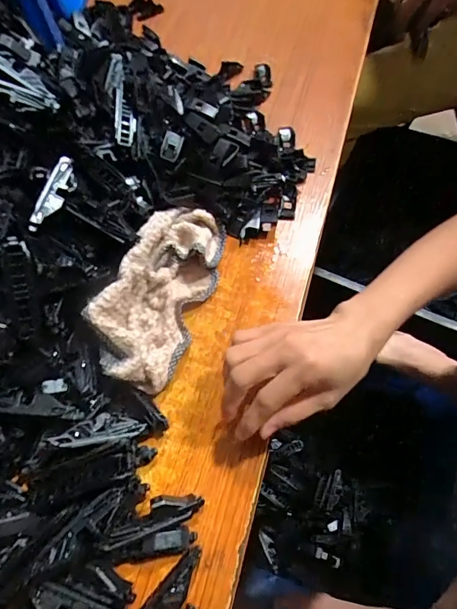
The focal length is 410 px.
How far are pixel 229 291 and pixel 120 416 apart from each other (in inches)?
5.99

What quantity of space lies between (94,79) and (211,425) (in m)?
0.36

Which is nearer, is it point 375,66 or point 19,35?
point 19,35

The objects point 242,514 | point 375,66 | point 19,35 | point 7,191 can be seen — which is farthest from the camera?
point 375,66

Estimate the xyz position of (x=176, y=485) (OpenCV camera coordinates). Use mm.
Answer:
(-41, 144, 321)

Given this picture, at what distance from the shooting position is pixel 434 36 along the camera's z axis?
0.70 metres

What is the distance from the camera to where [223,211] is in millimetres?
413

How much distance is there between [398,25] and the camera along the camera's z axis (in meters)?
0.68

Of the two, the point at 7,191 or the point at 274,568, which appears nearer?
the point at 7,191

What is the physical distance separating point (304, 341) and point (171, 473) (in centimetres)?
15.2

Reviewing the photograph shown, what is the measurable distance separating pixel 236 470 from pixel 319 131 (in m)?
0.49

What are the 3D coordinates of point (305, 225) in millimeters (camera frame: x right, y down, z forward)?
(81, -83, 424)

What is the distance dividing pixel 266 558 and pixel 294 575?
0.179ft

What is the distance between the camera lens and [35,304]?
329mm

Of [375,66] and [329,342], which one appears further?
[375,66]

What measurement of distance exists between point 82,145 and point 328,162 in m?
0.26

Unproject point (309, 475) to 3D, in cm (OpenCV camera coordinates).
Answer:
(15.9, 33.7, 79.7)

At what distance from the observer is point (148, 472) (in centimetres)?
32.6

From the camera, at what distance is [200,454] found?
330 millimetres

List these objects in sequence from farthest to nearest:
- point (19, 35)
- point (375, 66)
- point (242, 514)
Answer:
point (375, 66) → point (19, 35) → point (242, 514)

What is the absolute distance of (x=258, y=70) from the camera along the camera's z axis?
0.53 meters

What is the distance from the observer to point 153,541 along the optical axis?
0.949 ft

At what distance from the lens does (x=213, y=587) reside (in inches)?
11.41
